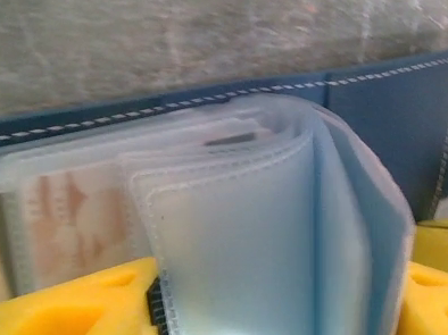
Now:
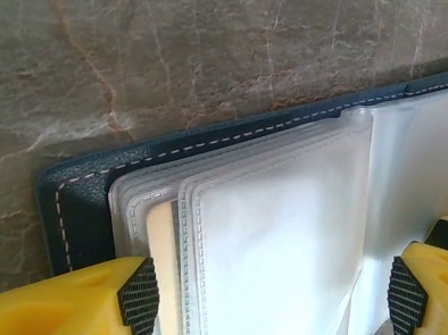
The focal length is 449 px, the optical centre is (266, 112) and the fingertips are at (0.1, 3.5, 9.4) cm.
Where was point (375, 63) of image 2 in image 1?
[312, 51]
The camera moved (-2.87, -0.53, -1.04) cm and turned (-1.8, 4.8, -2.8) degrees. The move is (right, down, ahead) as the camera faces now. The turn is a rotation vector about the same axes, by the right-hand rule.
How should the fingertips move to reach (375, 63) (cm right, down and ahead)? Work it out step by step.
Match in image 1: (312, 51)
Lens distortion: small
Corrected for the turn = (312, 51) rotated by (1.8, -4.8, 2.8) degrees = (278, 38)
Shift in x = 278 − 375 = -97 px
Pixels from centre = 278 − 266 = 12 px
Depth = (focal length × move right − pixels from centre × move ahead) ÷ shift = (449 × (-2.87) − 12 × (-1.04)) ÷ (-97) = (-1288.63 − (-12.48)) ÷ (-97) = -1276.15 ÷ (-97) = 13.2 cm
Right of the camera = (x − centre x) × depth ÷ focal length = (375 − 266) × 13.2 ÷ 449 = 3.2 cm
Down from the camera = (y − centre y) × depth ÷ focal length = (63 − 112) × 13.2 ÷ 449 = -1.4 cm
Offset = (right, down, depth) − fingertips = (3.2, -1.4, 13.2) − (0.1, 3.5, 9.4) = (3.1, -4.9, 3.8) cm
Would closing now pinch that exact spot? no
